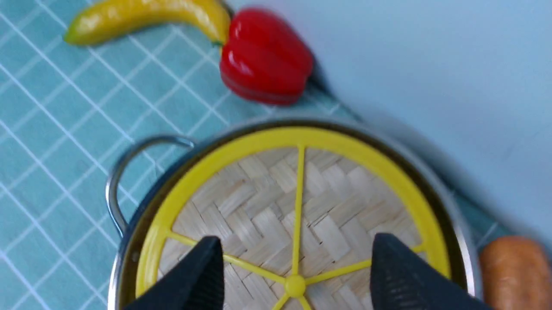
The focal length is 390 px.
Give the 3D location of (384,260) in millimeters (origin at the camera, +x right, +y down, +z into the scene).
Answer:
(26, 26, 104)

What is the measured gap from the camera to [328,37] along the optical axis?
33.1 centimetres

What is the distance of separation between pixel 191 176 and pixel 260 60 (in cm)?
13.6

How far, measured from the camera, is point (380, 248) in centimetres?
10.7

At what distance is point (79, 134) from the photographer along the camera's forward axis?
41.5 cm

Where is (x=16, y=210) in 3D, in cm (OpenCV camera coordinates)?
(-27.0, 4.9, 39.5)

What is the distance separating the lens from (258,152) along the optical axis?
278 millimetres

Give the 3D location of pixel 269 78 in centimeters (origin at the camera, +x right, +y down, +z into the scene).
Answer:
(-1.4, -7.8, 36.5)

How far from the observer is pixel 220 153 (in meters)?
0.283

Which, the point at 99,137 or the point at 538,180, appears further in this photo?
the point at 99,137

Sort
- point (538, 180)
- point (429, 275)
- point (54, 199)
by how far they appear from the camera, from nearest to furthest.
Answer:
point (429, 275) → point (538, 180) → point (54, 199)

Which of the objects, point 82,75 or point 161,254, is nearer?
point 161,254

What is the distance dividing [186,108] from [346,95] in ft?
0.550

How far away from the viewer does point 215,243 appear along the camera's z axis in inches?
4.24

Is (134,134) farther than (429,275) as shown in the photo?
Yes

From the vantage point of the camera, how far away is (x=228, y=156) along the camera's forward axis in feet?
0.922

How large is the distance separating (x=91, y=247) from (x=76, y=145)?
11.0 centimetres

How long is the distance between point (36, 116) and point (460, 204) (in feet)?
1.473

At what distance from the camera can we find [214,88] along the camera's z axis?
1.373 feet

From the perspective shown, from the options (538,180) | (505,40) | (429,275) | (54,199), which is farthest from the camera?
(54,199)

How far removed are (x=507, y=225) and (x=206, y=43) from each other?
1.167 ft

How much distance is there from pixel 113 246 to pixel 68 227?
5.1 cm

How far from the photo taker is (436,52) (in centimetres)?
25.9
